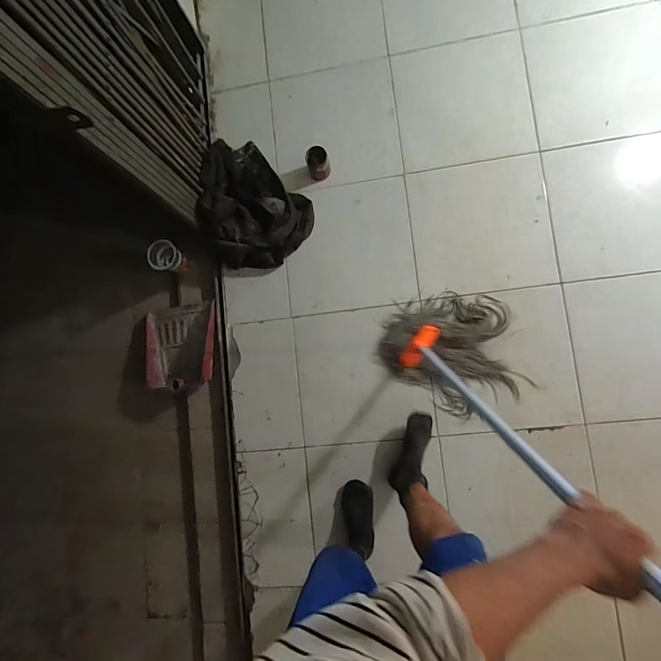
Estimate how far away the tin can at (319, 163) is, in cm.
117.7
